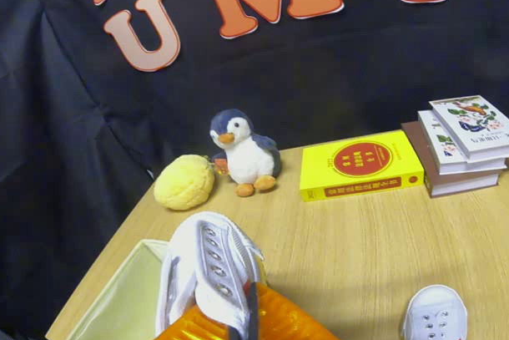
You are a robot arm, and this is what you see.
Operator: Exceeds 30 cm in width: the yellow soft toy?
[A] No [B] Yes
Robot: [A] No
